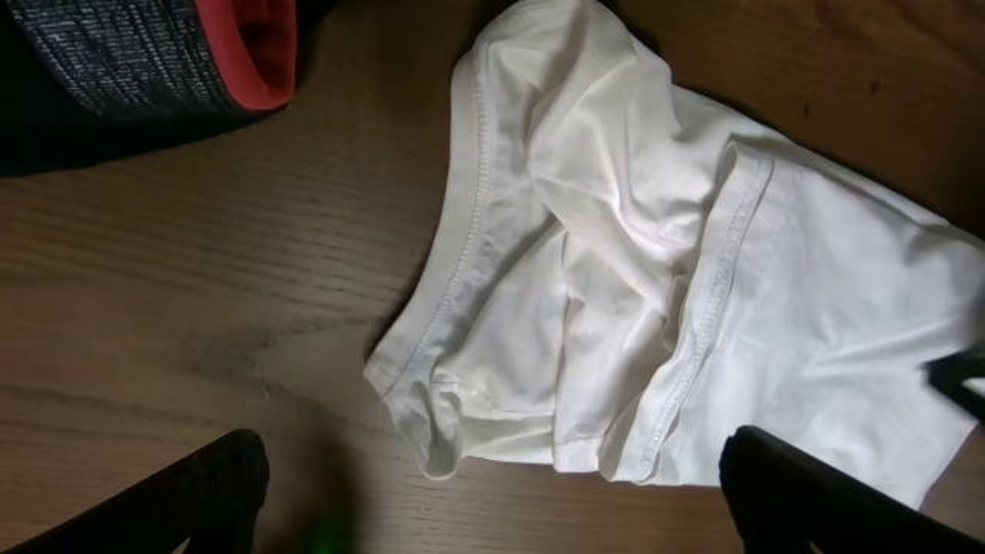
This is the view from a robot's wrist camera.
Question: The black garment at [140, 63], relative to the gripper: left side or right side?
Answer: Left

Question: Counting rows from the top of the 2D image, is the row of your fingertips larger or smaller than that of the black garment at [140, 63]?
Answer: Larger

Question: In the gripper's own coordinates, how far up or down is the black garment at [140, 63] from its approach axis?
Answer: Up: 0.066 m

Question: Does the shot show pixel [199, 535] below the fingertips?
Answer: Yes

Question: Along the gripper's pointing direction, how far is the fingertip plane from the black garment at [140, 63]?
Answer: 0.055 m

